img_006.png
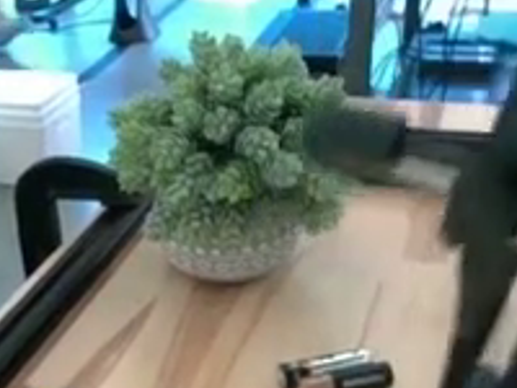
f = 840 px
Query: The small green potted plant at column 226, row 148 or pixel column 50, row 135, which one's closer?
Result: The small green potted plant at column 226, row 148
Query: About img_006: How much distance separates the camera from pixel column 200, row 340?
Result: Approx. 0.477 m
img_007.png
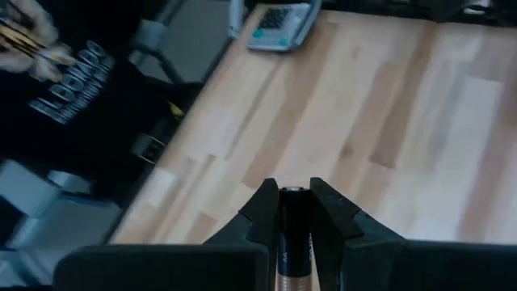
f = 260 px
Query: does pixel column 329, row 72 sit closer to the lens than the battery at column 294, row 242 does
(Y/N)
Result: N
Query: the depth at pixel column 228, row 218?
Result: Approx. 0.436 m
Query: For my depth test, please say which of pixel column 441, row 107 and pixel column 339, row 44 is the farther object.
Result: Pixel column 339, row 44
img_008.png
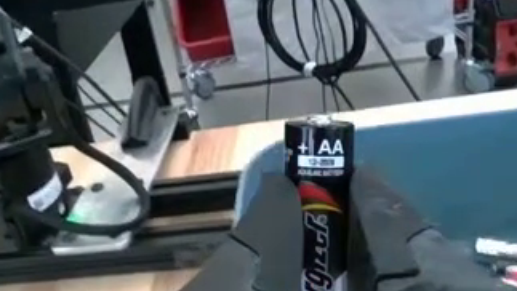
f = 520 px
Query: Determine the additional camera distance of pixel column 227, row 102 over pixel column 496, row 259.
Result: Approx. 2.043 m
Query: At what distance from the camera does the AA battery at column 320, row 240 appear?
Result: Approx. 0.086 m
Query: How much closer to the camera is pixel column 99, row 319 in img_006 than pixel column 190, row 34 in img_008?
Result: 1.488 m
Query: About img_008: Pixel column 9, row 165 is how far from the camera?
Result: Approx. 0.308 m
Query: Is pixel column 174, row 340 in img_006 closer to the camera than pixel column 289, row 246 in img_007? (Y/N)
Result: N
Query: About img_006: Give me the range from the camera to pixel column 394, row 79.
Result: Approx. 2.898 m
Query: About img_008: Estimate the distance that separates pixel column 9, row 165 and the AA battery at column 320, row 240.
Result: Approx. 0.274 m
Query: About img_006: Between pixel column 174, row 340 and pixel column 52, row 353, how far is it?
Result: Approx. 0.071 m
